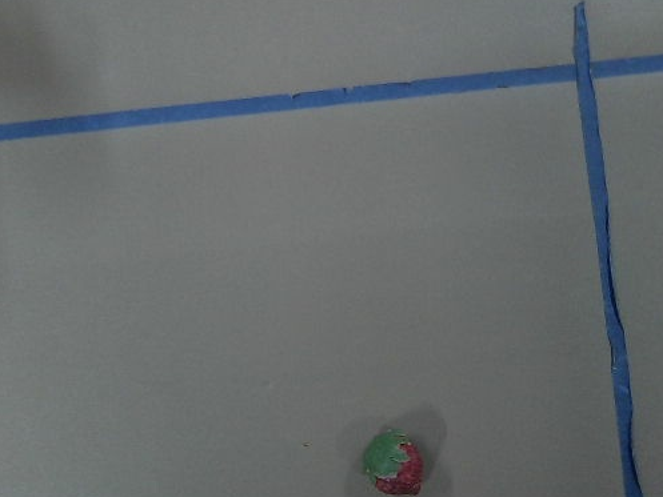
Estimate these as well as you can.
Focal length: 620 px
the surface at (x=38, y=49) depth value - 14.1 inches
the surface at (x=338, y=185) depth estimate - 14.0 inches
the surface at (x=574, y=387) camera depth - 13.7 inches
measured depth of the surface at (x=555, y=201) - 14.0 inches
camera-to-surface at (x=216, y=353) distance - 13.7 inches
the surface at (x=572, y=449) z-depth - 13.6 inches
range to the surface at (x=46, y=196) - 13.9 inches
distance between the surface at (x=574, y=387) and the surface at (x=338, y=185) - 6.9 inches
